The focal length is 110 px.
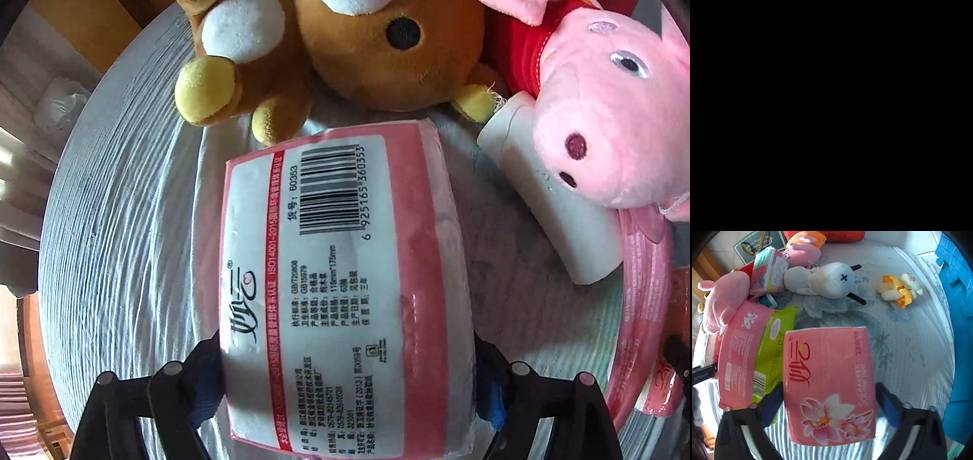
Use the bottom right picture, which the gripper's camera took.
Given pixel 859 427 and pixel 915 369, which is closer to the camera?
pixel 859 427

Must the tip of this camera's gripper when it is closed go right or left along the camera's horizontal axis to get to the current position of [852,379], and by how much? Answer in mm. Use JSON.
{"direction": "right", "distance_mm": 18}

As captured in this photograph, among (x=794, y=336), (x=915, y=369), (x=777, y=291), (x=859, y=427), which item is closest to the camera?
(x=859, y=427)

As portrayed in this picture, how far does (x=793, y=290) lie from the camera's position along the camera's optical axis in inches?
6.63

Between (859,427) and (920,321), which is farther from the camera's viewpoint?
(920,321)

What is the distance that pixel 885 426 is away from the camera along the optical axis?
109 millimetres

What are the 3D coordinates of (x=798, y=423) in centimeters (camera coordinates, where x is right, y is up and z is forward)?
(-3.0, -6.6, 8.1)

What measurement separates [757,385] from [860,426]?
5.10 inches

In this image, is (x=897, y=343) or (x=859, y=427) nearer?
(x=859, y=427)

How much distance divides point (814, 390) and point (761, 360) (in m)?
0.081

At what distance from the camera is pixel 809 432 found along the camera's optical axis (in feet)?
0.257

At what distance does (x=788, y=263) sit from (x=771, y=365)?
0.662ft

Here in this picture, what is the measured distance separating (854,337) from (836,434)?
0.309 feet

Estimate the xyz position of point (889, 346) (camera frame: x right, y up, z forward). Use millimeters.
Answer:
(85, 8, 139)

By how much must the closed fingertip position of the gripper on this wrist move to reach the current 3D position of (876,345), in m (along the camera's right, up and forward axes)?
(0.063, 0.045, 0.012)

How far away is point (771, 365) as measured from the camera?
12.4 cm

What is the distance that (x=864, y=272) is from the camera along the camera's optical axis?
186 millimetres

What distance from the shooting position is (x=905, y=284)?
135 millimetres

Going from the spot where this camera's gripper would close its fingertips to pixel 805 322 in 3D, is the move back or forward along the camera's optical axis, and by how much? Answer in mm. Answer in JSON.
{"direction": "forward", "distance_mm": 32}

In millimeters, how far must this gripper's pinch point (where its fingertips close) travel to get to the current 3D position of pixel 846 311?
107

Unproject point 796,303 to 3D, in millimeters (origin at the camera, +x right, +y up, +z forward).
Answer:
(-59, 85, 174)

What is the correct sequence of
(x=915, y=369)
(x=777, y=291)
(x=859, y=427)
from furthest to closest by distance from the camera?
(x=777, y=291) → (x=915, y=369) → (x=859, y=427)

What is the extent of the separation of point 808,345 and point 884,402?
0.088m

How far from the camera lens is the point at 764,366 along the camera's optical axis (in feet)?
0.389

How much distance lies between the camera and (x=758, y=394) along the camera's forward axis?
112 mm

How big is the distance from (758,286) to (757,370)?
0.417 feet

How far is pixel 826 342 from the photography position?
0.330 feet
